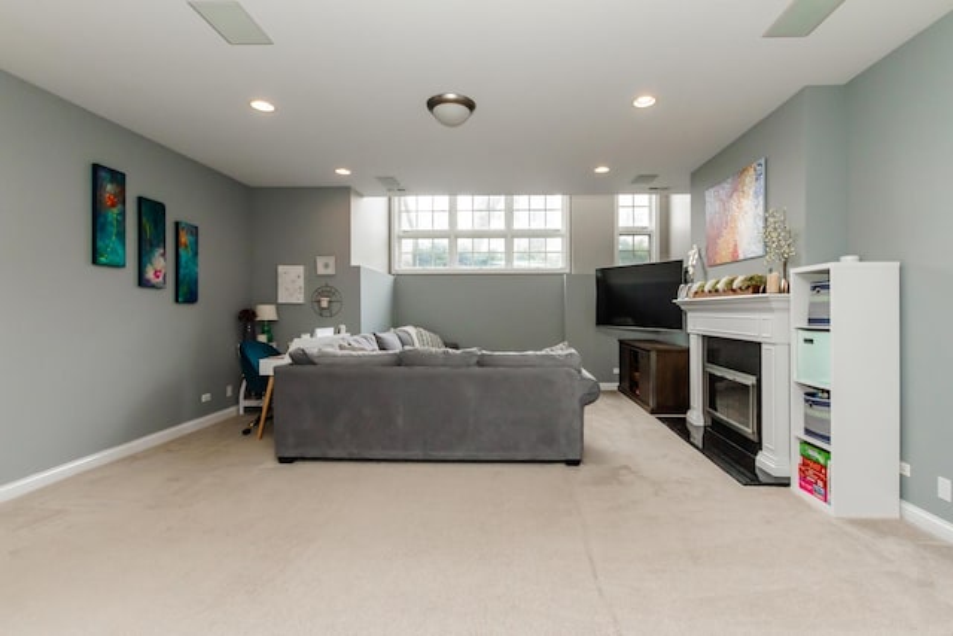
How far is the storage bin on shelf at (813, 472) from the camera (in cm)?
285.9
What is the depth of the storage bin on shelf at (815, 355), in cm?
288.1
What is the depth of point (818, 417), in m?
2.904
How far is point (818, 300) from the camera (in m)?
2.924
